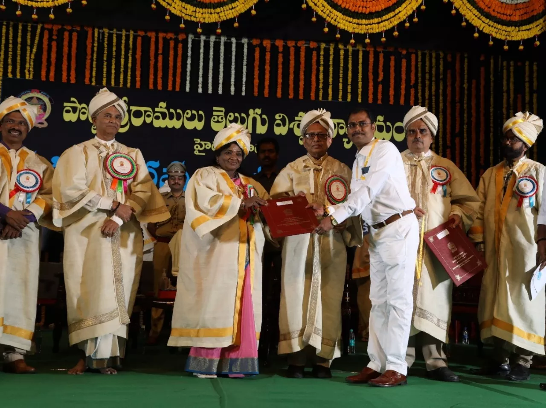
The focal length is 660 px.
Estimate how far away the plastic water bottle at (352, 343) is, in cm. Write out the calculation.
Edges: (351, 329), (351, 354)
Physical size ≈ 23.4 cm
Apparent size = 354 - 329 = 25 px
Depth = focal length · physical size / apparent size = 660 · 23.4 / 25 = 617.8 cm
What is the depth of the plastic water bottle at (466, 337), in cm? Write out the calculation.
Edges: (465, 326), (465, 344)
Physical size ≈ 19.5 cm
Apparent size = 344 - 326 = 18 px
Depth = focal length · physical size / apparent size = 660 · 19.5 / 18 = 715.0 cm
